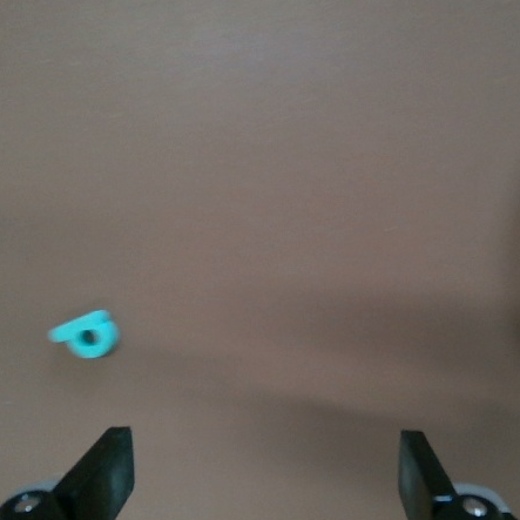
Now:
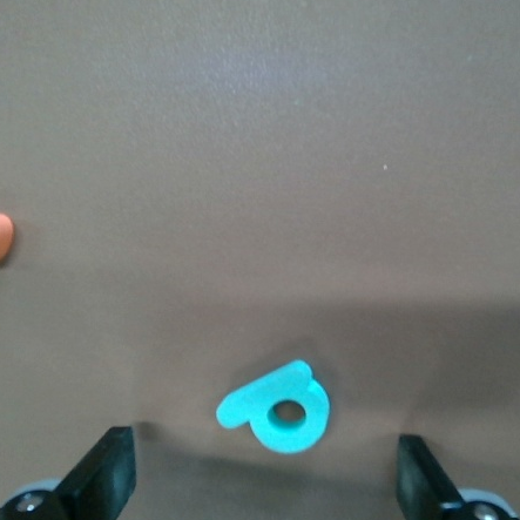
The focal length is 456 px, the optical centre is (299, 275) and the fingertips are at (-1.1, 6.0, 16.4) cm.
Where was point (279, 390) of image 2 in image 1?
[85, 325]
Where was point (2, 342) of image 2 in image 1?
out of view
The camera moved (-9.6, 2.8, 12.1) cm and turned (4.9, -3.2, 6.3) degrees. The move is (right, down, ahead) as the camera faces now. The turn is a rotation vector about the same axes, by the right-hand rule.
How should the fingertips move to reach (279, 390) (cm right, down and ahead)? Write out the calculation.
Same point in image 1: (85, 325)
Lens distortion: small
Corrected for the turn = (85, 325) rotated by (-4.9, 3.2, -6.3) degrees = (121, 385)
Shift in x = 121 - 279 = -158 px
Pixels from centre = 121 - 299 = -178 px
Depth = (focal length * move right - pixels from centre * move ahead) / shift = (456 * (-9.6) - (-178) * 12.1) / (-158) = (-4377.6 - (-2153.8)) / (-158) = -2223.8 / (-158) = 14.1 cm
Right of the camera = (x - centre x) * depth / focal length = (279 - 299) * 14.1 / 456 = -0.6 cm
Down from the camera = (y - centre y) * depth / focal length = (390 - 275) * 14.1 / 456 = 3.6 cm
From the fingertips = (right, down, depth) - fingertips = (-0.6, 3.6, 14.1) - (-1.1, 6.0, 16.4) = (0.5, -2.4, -2.3) cm
If I closed now, would that point be between the fingertips? no
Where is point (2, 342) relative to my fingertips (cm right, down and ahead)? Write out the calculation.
Same point in image 1: out of view, so can't triangulate
Estimated depth ~ 15.4 cm
Right of the camera ~ -10.2 cm
Down from the camera ~ 2.3 cm
From the fingertips = (right, down, depth) - fingertips = (-10.2, 2.3, 15.4) - (-1.1, 6.0, 16.4) = (-9.1, -3.7, -1.0) cm
If I closed now, would that point be between the fingertips? no
